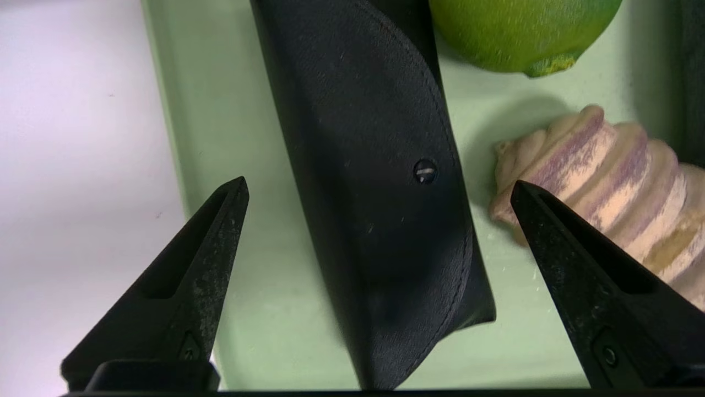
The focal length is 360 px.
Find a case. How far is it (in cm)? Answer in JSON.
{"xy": [375, 137], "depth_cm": 13.5}
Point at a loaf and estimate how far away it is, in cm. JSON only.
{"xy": [606, 176], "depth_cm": 12.7}
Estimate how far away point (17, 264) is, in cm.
18.6
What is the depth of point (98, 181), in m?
0.178
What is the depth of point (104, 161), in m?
0.177
